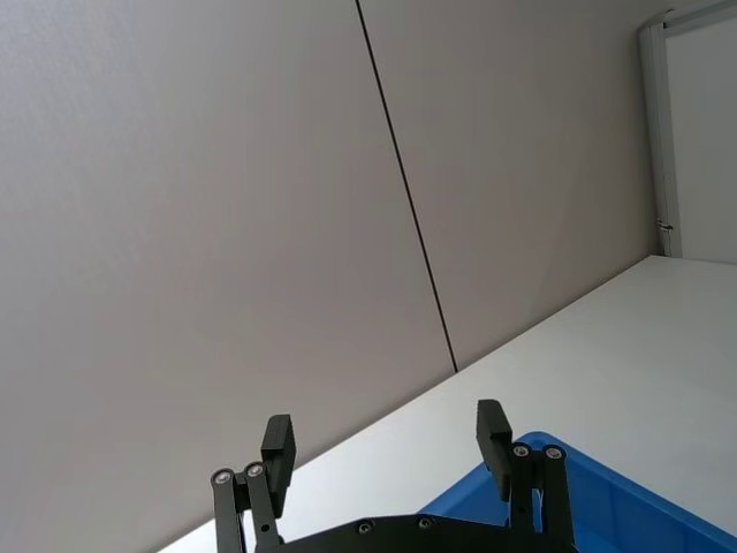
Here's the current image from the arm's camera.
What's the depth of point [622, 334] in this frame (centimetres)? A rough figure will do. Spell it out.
Fifty-one centimetres
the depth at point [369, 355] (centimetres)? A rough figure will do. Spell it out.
Fifty-five centimetres
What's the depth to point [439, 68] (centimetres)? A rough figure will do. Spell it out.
Fifty-three centimetres
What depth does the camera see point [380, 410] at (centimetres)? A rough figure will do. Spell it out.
Fifty-seven centimetres
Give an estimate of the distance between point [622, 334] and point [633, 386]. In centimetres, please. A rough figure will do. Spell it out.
Nine centimetres
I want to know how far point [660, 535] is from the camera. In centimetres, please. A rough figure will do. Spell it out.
Twenty-nine centimetres
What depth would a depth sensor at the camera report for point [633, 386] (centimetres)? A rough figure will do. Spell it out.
Forty-three centimetres
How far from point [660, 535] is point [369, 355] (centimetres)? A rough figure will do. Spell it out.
Thirty-three centimetres
